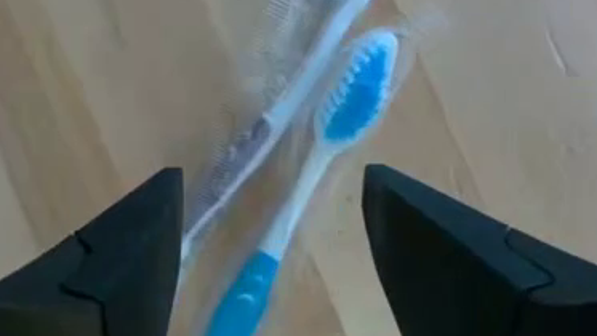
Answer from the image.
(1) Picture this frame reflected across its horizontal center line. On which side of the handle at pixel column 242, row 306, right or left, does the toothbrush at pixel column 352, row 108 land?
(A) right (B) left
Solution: (A) right
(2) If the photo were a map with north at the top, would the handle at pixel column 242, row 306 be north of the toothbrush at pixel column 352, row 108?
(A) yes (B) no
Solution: (B) no
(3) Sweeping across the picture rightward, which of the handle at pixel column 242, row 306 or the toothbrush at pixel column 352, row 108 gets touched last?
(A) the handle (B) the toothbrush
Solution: (B) the toothbrush
